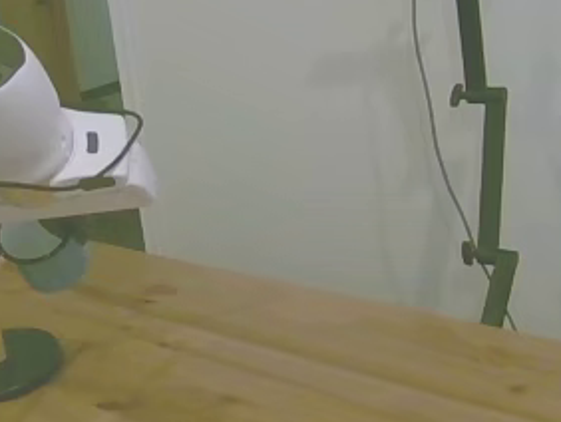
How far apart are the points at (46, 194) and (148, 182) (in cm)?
9.9
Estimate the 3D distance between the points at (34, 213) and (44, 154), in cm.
14.1
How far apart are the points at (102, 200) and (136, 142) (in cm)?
6.7
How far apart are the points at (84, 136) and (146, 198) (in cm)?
9.4
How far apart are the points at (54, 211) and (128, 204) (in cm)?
7.2
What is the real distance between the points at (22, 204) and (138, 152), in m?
0.114
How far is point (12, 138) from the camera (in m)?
0.591
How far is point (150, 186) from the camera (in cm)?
72.7
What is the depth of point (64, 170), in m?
0.666
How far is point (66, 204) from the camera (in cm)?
74.6
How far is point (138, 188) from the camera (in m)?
0.714
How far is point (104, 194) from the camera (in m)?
0.734
